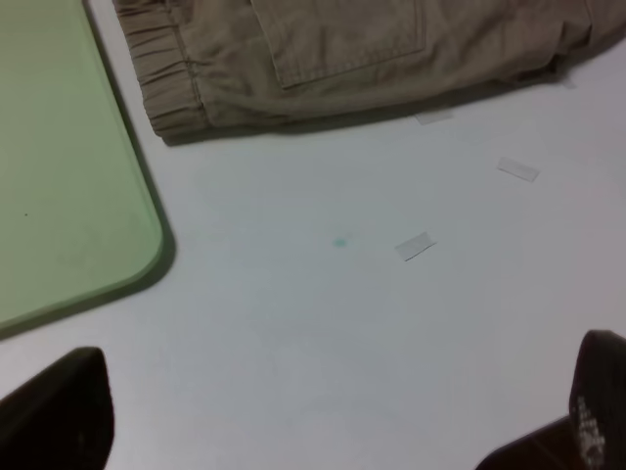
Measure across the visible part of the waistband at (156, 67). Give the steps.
True size ≈ 4.1 cm
Opposite edges: (136, 73), (188, 58)
Size in pixels = √((188 - 136)² + (73 - 58)²) = 54 px
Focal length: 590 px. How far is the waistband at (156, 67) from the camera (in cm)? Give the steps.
Distance = focal length × true size / size in pixels = 590 × 4.1 / 54 = 44.8 cm
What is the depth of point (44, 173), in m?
0.448
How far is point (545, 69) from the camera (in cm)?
52.7
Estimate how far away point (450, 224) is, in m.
0.436
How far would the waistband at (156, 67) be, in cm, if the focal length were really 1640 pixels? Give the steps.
Distance = focal length × true size / size in pixels = 1640 × 4.1 / 54 = 124.5 cm
